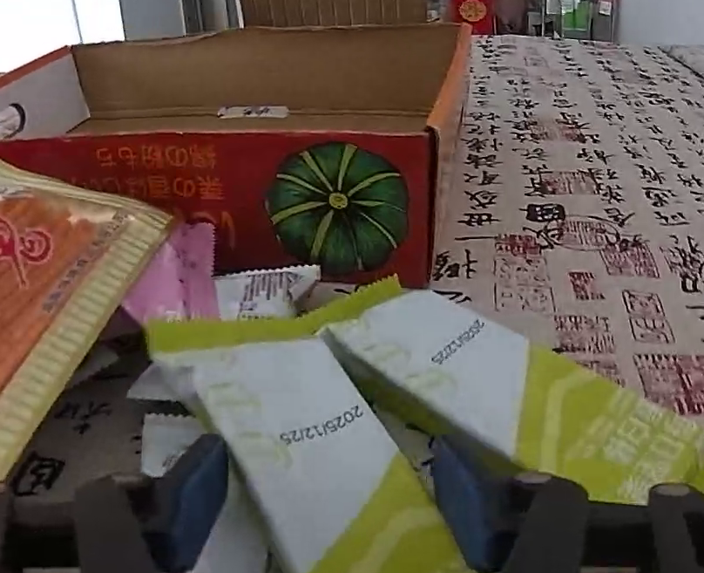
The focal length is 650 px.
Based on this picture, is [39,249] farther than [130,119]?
No

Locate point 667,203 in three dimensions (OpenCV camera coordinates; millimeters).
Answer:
(179, -47, 336)

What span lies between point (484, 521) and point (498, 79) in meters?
0.518

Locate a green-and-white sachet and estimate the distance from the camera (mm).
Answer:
(321,470), 139 mm

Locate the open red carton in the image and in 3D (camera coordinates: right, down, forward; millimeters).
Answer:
(330, 182), at (-8, -41, 254)

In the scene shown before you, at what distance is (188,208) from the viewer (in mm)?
275

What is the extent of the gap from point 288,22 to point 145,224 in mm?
1087

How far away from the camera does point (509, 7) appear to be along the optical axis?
6.753 feet

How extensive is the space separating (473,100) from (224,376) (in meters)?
0.395

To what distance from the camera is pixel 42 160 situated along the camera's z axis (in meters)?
0.276

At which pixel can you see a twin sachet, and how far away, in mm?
(513, 400), 187 mm

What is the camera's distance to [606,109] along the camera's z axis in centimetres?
47.6

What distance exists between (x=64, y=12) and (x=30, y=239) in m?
2.961

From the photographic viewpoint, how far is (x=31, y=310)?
7.50 inches

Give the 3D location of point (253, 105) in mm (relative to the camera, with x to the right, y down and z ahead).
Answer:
(-75, -139, 485)

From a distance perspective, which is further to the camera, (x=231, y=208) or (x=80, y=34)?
(x=80, y=34)

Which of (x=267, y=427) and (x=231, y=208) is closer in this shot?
(x=267, y=427)

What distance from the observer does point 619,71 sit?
1.920 ft

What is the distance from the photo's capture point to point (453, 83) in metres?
0.289

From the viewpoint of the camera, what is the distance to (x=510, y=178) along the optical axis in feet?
1.209
